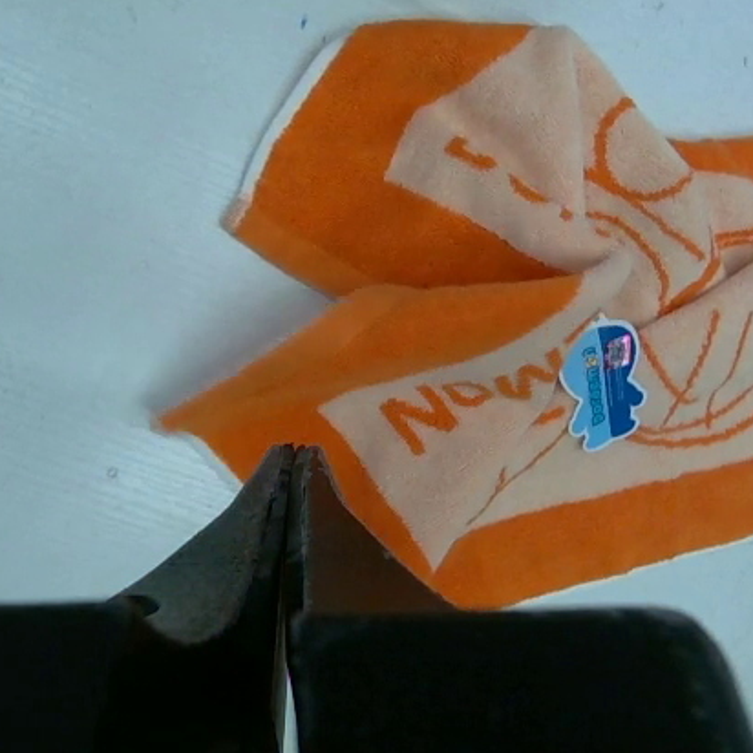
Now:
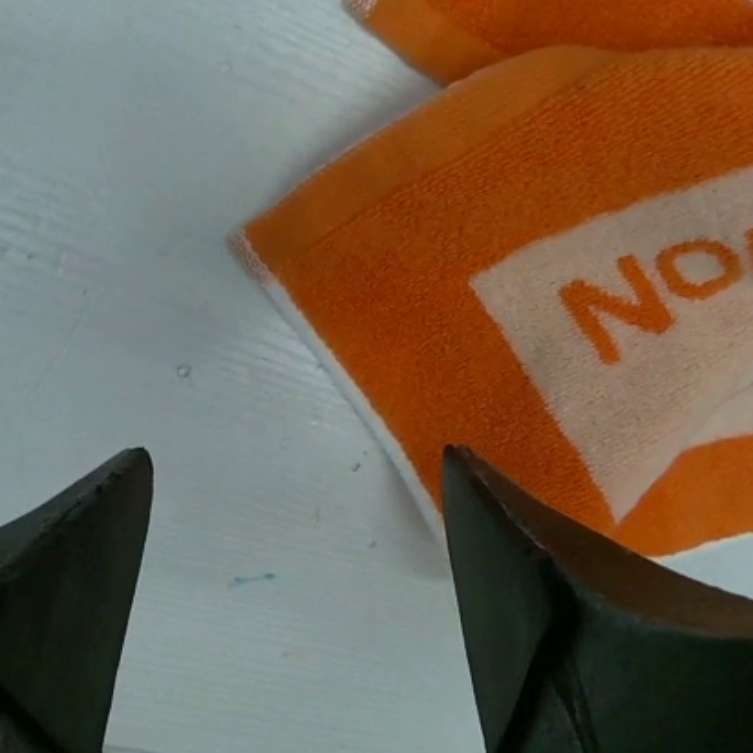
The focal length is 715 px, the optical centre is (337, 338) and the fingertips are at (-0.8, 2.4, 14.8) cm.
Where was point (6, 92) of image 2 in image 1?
out of view
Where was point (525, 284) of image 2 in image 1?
[356, 405]
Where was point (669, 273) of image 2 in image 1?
[451, 391]
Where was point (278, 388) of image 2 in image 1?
[182, 482]
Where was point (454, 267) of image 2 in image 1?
[306, 396]
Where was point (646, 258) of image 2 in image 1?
[435, 385]
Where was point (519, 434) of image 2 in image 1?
[362, 508]
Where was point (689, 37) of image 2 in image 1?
[437, 240]
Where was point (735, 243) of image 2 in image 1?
[487, 384]
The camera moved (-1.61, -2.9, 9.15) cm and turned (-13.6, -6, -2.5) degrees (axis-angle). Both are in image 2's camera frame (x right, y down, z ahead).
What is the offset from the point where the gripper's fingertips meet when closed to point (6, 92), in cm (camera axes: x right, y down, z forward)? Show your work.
In image 1: out of view, so can't triangulate
Depth ≈ 17.6 cm
Right of the camera = (x - centre x) × depth / focal length = (6 - 337) × 17.6 / 715 = -8.1 cm
Down from the camera = (y - centre y) × depth / focal length = (92 - 338) × 17.6 / 715 = -6.1 cm
From the fingertips = (right, down, depth) - fingertips = (-8.1, -6.1, 17.6) - (-0.8, 2.4, 14.8) = (-7.3, -8.5, 2.8) cm
Between the fingers? no
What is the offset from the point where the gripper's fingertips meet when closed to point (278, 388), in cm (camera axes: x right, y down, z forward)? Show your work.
In image 1: (182, 482)
Lens distortion: small
Corrected for the turn = (182, 482) rotated by (13.6, 6, 2.5) degrees = (259, 304)
Parallax in y = 304 - 388 = -84 px
Pixels from centre = 304 - 338 = -34 px
Depth = (focal length × move down - pixels from centre × move ahead) / parallax = (715 × (-2.9) - (-34) × 9.15) / (-84) = (-2073.5 - (-311.1)) / (-84) = -1762.4 / (-84) = 21.0 cm
Right of the camera = (x - centre x) × depth / focal length = (278 - 337) × 21.0 / 715 = -1.7 cm
Down from the camera = (y - centre y) × depth / focal length = (388 - 338) × 21.0 / 715 = 1.5 cm
From the fingertips = (right, down, depth) - fingertips = (-1.7, 1.5, 21.0) - (-0.8, 2.4, 14.8) = (-0.9, -0.9, 6.2) cm
Between the fingers? no
